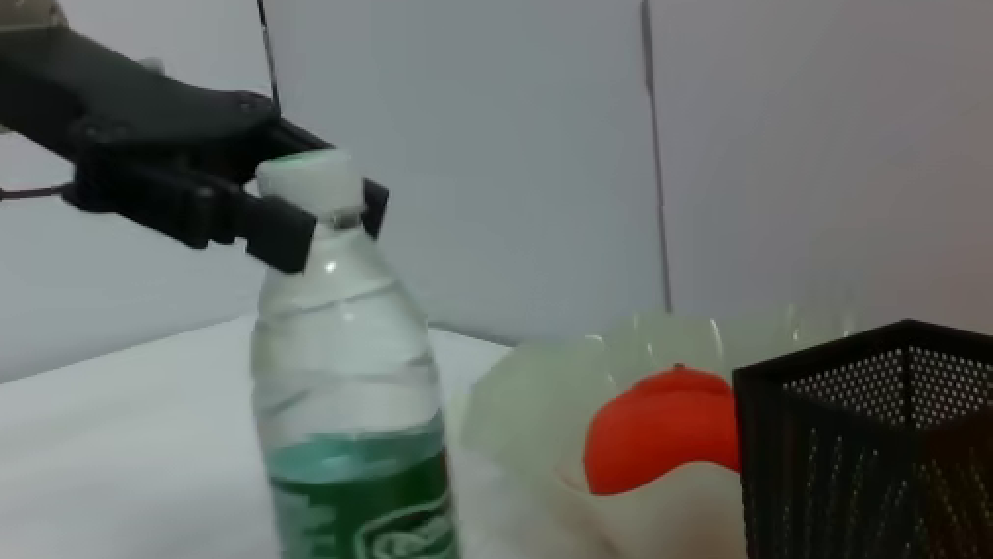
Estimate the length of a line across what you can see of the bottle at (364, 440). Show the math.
Actual size ≈ 5.7 cm
Edge pixels: (266, 456), (442, 428)
Size in pixels = √((442 - 266)² + (456 - 428)²) = 178 px
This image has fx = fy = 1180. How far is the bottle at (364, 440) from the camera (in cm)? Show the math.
Distance = focal length × actual size / size in pixels = 1180 × 5.7 / 178 = 37.8 cm
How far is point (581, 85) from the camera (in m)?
0.69
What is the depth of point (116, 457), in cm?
70.1
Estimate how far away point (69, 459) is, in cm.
70.8
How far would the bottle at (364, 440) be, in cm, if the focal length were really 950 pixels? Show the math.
Distance = focal length × actual size / size in pixels = 950 × 5.7 / 178 = 30.4 cm
